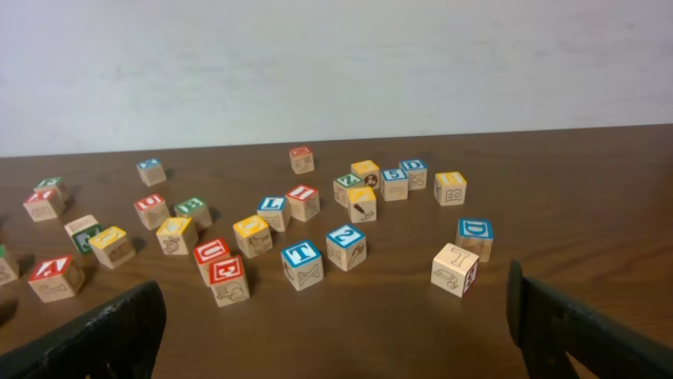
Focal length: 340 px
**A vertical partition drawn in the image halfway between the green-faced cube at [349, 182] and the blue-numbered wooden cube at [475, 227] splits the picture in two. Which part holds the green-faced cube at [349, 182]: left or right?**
Left.

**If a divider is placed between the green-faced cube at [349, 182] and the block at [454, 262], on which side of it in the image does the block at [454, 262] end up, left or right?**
Right.

